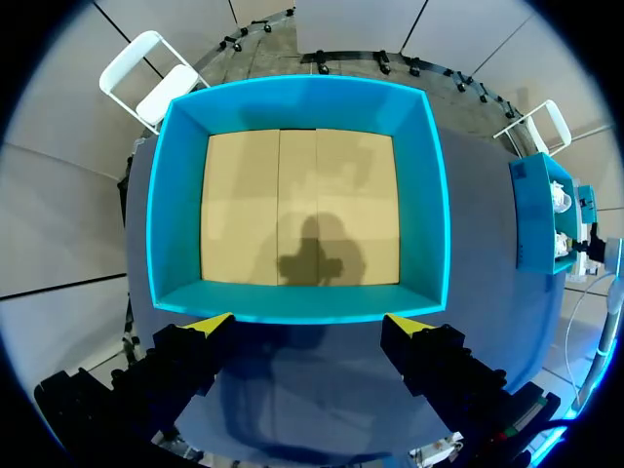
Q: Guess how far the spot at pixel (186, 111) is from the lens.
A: 23.9 centimeters
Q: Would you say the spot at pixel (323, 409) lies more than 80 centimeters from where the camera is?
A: no
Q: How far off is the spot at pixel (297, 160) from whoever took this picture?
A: 33.9 centimeters
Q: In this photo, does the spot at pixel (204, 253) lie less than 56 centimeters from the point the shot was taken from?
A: yes
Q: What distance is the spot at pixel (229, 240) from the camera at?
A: 33.9 centimeters
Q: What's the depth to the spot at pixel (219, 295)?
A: 26.3 centimeters
